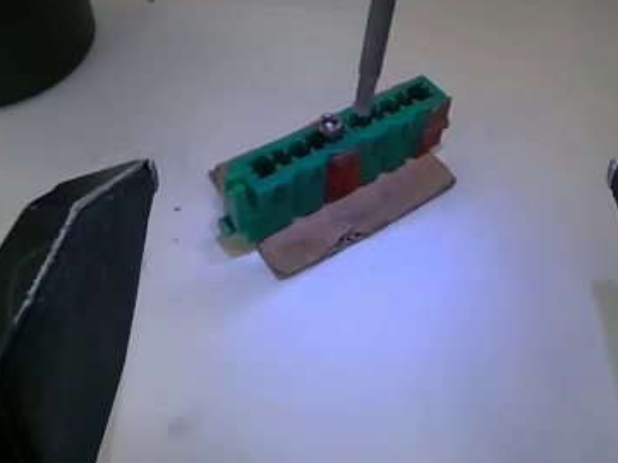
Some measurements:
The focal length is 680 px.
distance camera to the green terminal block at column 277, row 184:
4.6 in
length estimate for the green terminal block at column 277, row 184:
1.9 in
